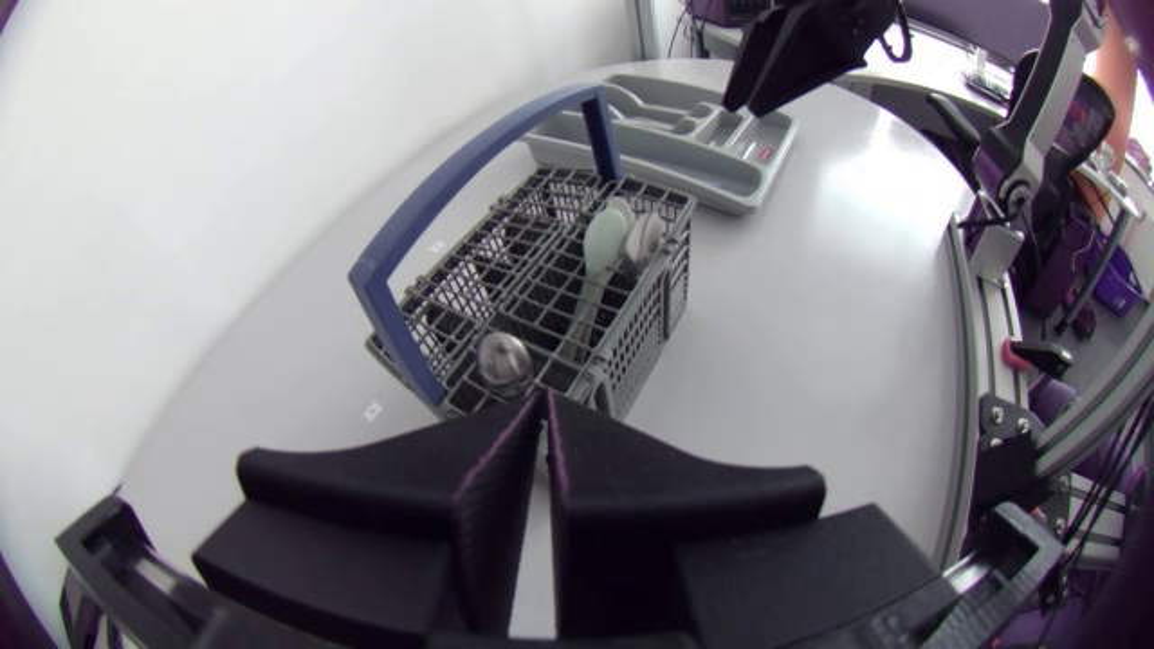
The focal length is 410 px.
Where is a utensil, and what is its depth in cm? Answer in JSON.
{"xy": [502, 354], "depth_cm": 20.7}
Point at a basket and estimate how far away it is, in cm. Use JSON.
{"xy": [502, 282], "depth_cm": 26.1}
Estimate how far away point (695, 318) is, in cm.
36.1
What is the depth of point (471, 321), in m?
0.243
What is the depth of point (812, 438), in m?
0.260
